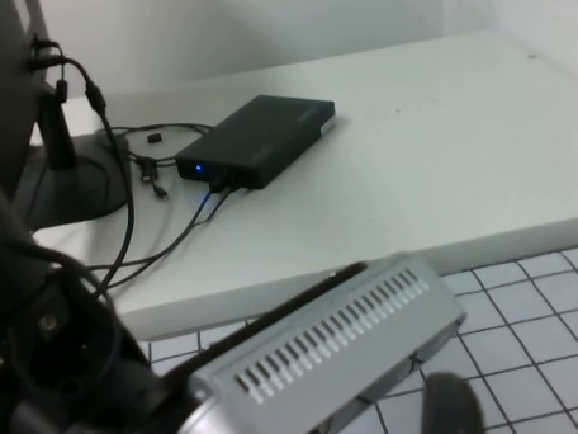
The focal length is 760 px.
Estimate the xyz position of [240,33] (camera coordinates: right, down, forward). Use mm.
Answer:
(-75, -282, 1181)

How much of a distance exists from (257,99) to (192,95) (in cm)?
16.4

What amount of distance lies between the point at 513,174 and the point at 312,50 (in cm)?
51.8

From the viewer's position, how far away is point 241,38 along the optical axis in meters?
1.185

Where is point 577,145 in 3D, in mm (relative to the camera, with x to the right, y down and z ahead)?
(319, -79, 841)

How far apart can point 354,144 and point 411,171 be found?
0.311 feet

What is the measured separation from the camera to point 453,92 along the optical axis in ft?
3.261

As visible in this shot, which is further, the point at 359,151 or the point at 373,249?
the point at 359,151

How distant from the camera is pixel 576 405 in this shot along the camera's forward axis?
52.3cm

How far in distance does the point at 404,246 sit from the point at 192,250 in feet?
0.652

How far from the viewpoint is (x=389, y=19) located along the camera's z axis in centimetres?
123.3

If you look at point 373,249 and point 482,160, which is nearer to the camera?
point 373,249

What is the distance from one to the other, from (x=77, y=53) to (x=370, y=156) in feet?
1.722

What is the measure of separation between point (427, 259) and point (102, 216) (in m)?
0.331

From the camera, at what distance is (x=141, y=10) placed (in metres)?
1.133

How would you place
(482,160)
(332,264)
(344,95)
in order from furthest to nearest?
(344,95) > (482,160) > (332,264)

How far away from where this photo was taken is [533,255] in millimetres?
727

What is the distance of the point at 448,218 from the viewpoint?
0.735m

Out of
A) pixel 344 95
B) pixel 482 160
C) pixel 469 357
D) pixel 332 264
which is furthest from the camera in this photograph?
pixel 344 95

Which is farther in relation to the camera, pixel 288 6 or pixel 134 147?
pixel 288 6

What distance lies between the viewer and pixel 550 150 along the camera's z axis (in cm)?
83.8

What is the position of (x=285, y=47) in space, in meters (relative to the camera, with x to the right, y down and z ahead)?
(-0.005, -0.267, 1.208)

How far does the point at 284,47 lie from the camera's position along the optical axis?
47.56 inches
